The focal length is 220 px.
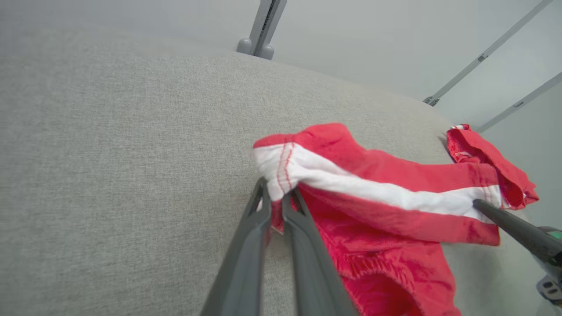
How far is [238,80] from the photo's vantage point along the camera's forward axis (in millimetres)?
269

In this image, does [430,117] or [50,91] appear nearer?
[50,91]

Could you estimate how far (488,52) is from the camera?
36.74 inches

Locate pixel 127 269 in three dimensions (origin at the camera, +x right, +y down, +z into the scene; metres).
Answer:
(-0.089, 0.060, 0.123)

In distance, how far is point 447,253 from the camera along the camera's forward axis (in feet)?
0.805

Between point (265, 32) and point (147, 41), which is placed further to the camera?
point (265, 32)

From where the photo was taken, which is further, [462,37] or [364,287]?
[462,37]

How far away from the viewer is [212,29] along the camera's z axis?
0.575m

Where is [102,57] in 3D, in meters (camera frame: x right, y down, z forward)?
(-0.177, -0.110, 0.208)

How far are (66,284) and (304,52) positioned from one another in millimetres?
771

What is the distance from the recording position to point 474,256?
0.888ft

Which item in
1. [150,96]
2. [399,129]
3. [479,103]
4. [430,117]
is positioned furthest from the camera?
[479,103]

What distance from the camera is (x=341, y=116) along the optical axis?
31.2cm

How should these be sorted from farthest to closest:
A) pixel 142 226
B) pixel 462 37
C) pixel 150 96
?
pixel 462 37 → pixel 150 96 → pixel 142 226

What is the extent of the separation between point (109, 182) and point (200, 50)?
0.217m

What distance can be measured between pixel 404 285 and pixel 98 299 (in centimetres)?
19.5

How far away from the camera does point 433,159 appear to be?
0.359m

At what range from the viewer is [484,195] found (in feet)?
0.785

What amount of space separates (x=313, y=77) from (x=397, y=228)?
288 millimetres

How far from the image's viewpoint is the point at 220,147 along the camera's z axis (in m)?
0.195

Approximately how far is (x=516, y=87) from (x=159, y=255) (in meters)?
1.498

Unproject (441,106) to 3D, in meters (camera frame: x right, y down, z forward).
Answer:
(0.902, -0.341, 1.174)

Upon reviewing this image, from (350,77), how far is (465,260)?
0.765m
